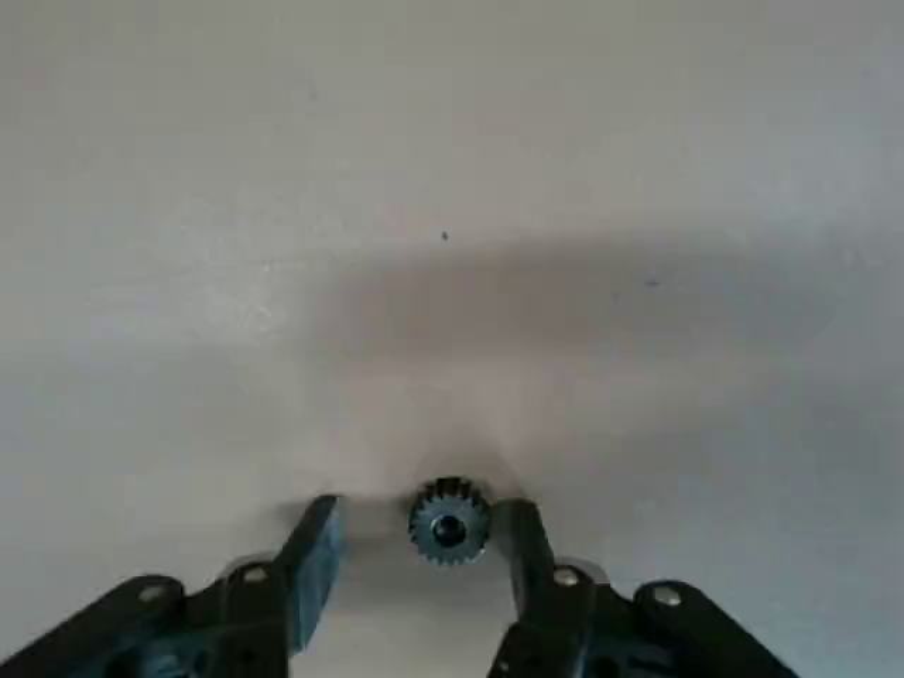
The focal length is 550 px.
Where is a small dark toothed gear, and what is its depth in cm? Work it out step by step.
Location: (449, 512)
Opposite edges: (449, 476), (449, 564)
Apparent size = 564 - 476 = 88 px
Actual size ≈ 2.3 cm
Distance from the camera = focal length * actual size / apparent size = 550 * 2.3 / 88 = 14.4 cm
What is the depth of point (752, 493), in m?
0.15
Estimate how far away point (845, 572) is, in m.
0.15
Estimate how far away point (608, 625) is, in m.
0.10
